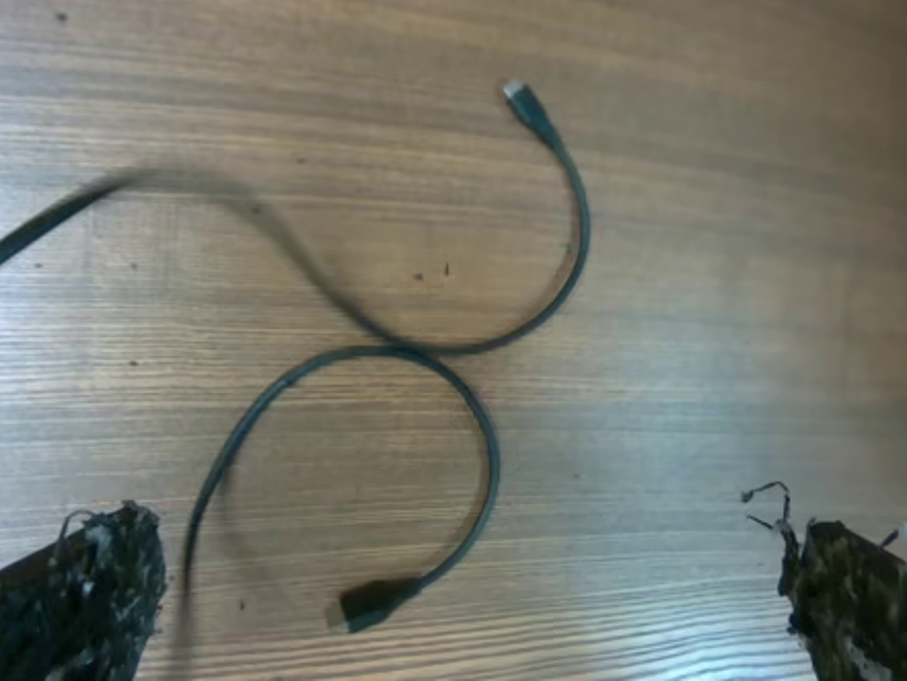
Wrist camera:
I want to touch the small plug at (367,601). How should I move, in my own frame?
left 0.066 metres, then down 0.230 metres, then forward 0.186 metres
